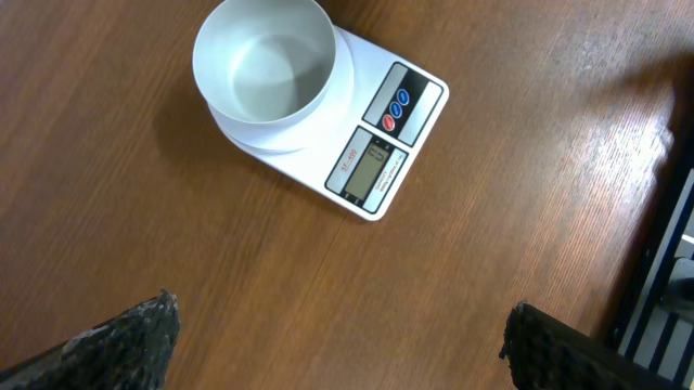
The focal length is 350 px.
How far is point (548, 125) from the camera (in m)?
0.343
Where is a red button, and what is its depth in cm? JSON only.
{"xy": [388, 122], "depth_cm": 33.6}
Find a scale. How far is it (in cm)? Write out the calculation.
Pixel: (345, 152)
Edge pixels: (288, 175), (364, 40)
Apparent size = √((364 − 288)² + (175 − 40)²) = 155 px
Actual size ≈ 15.2 cm
Depth = focal length × actual size / apparent size = 350 × 15.2 / 155 = 34.3 cm
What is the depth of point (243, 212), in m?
0.355
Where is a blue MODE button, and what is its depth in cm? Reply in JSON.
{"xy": [403, 96], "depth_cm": 33.8}
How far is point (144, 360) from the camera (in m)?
0.081
